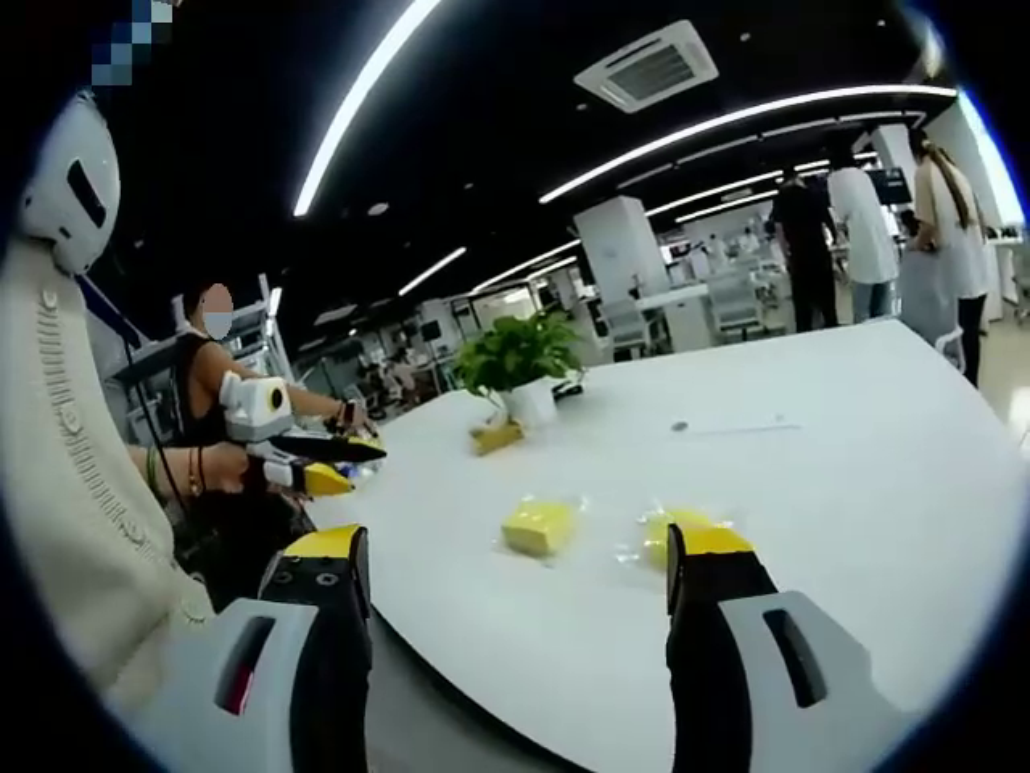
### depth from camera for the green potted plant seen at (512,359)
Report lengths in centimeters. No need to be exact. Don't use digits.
Eighty-six centimetres.

